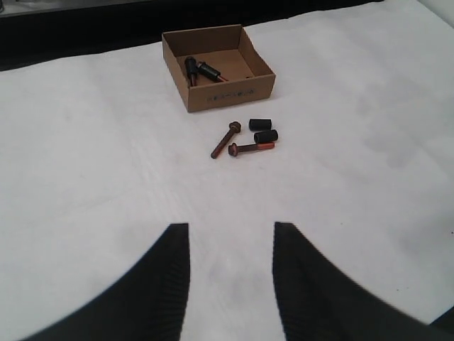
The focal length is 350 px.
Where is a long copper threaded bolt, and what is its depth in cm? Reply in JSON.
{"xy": [235, 127], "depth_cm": 52.0}
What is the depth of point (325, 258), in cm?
9.2
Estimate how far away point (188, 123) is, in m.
0.529
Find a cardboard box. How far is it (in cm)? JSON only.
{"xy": [224, 47], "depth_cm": 64.3}
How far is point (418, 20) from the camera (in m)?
0.794
